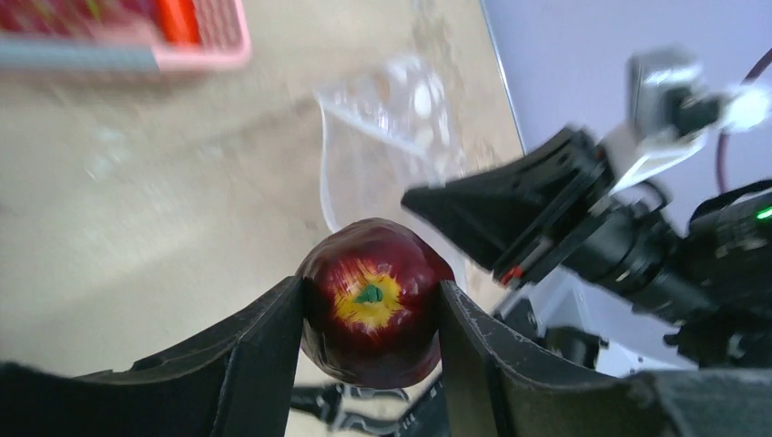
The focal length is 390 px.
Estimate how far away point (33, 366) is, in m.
0.257
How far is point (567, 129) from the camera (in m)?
0.249
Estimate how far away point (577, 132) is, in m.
0.241
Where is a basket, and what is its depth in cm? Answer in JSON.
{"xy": [71, 58], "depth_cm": 21.0}
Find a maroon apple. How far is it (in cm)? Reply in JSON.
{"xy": [373, 272], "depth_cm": 13.6}
